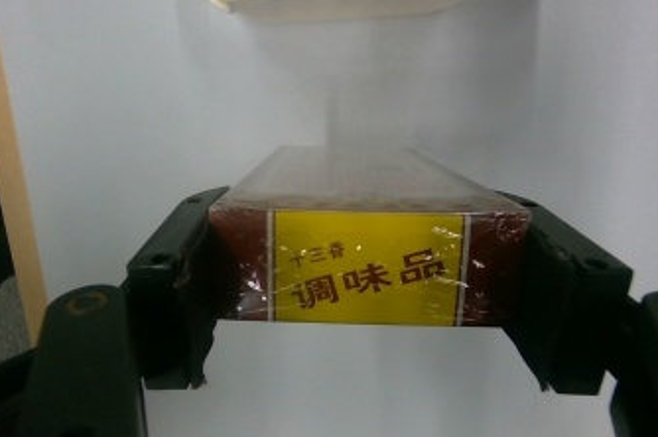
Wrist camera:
From end to end, how long is the yellow label? I need it in meters. A rough figure will do.
Roughly 0.03 meters.
